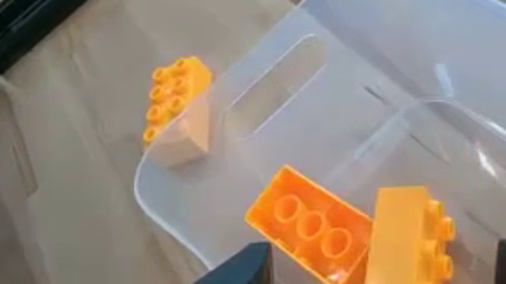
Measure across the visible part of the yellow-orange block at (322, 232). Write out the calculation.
Real size ≈ 3.2 cm
Opposite edges: (300, 263), (345, 203)
Apparent size = √((345 - 300)² + (263 - 203)²) = 75 px
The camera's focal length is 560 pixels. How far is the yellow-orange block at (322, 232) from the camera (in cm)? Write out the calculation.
Depth = focal length · real size / apparent size = 560 · 3.2 / 75 = 23.9 cm
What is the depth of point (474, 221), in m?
0.235
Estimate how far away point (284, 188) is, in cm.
25.4
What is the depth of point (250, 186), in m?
0.299
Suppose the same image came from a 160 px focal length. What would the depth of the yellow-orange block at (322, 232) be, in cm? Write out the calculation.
Depth = focal length · real size / apparent size = 160 · 3.2 / 75 = 6.8 cm
